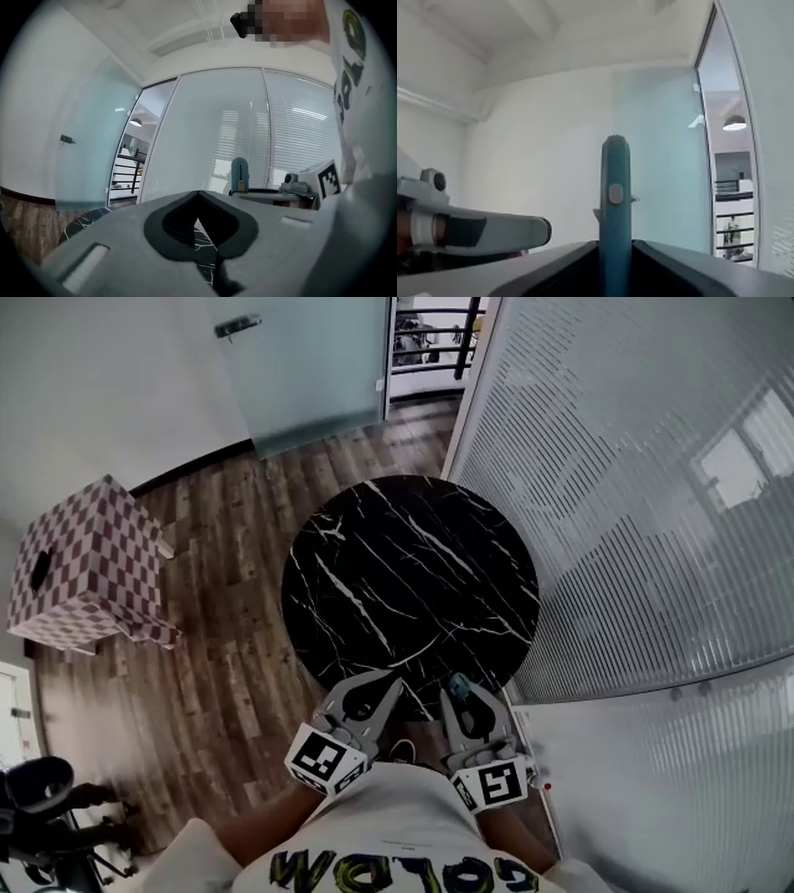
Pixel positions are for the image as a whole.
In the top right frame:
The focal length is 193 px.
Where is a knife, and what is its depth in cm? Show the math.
Location: (615, 221)
Edge pixels: (599, 240), (630, 240)
Size in the image = 630 - 599 = 31 px
True size ≈ 1.6 cm
Depth = focal length * true size / size in the image = 193 * 1.6 / 31 = 10.0 cm
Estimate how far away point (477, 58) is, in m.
2.549
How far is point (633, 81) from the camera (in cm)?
206.5
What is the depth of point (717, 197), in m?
1.980
